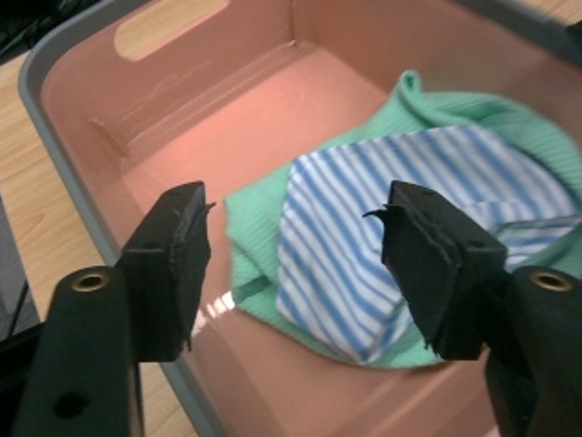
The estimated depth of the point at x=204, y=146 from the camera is 0.265 metres.
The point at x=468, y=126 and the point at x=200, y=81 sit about 0.178 metres from each other.
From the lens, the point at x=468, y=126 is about 0.191 metres away.
